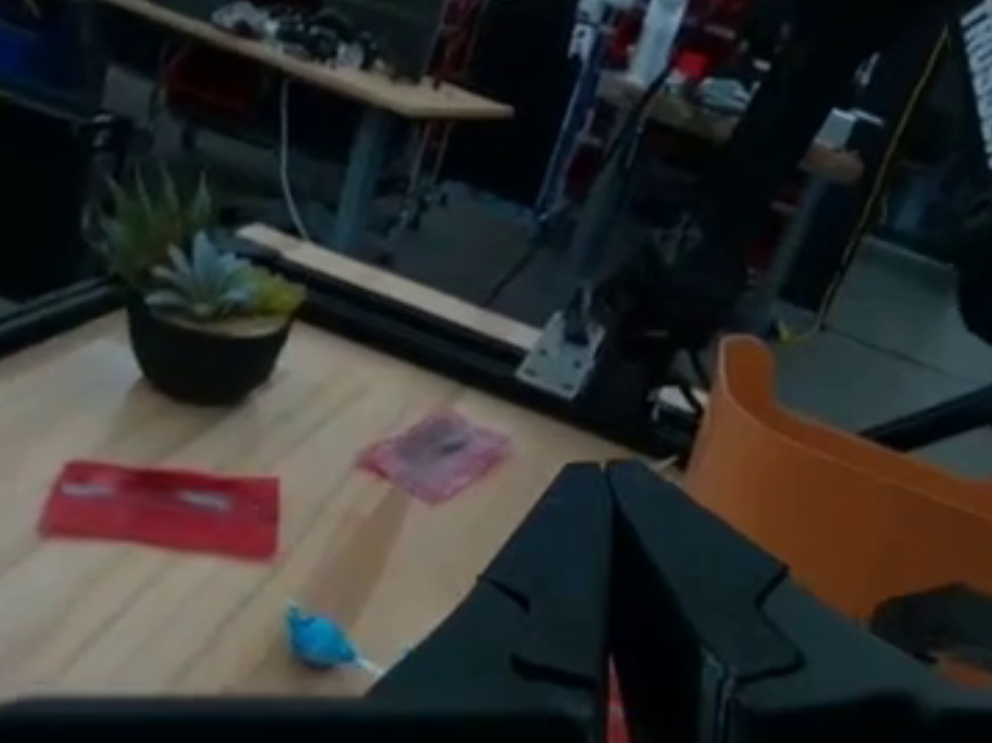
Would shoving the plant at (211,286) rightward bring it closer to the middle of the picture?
yes
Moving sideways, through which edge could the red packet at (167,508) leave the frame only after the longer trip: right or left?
right
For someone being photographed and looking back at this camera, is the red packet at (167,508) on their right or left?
right
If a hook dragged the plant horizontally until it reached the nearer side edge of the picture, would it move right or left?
left
